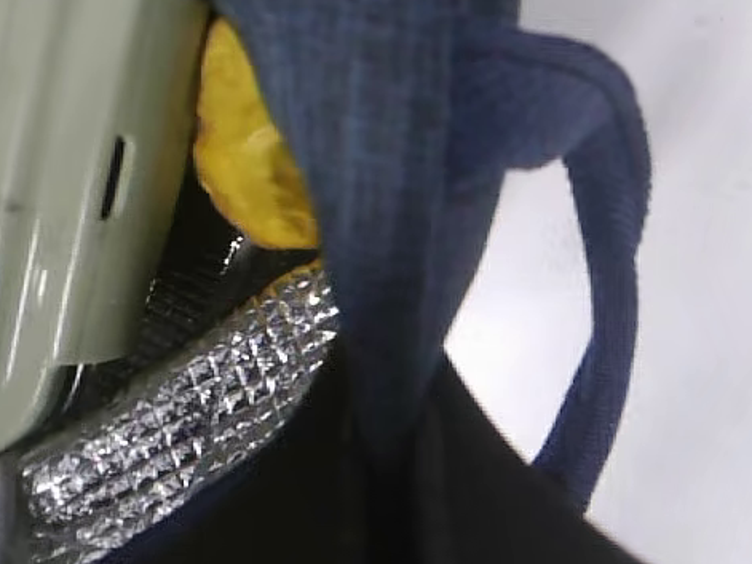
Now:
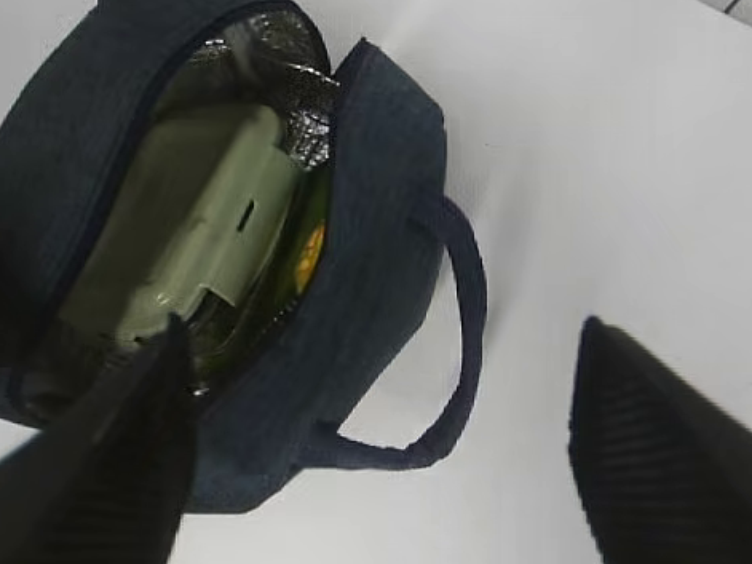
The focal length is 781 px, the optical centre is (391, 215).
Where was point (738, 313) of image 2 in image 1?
out of view
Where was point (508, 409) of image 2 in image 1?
[650, 473]
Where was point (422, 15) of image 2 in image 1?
out of view
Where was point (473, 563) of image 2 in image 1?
out of view
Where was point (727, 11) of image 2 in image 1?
out of view
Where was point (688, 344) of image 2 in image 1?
out of view
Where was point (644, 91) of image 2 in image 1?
out of view
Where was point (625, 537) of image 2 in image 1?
on the gripper
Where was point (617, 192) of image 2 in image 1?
out of view
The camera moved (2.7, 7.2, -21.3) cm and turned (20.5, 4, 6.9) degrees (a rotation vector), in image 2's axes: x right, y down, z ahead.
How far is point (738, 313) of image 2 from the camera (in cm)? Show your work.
Match in image 1: out of view, so can't triangulate
Depth by eye ≈ 48.9 cm
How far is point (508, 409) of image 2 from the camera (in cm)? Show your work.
Match in image 1: (650, 473)
Lens distortion: small
Corrected for the turn = (650, 473) rotated by (-20.5, -4, -6.9) degrees = (689, 790)
Disparity in y = 790 − 409 = 381 px
Pixels from centre = 790 − 215 = 575 px
Depth = (focal length × move down − pixels from centre × move ahead) / disparity = (781 × 7.2 − 575 × (-21.3)) / 381 = (5623.2 − (-12247.5)) / 381 = 17870.7 / 381 = 46.9 cm
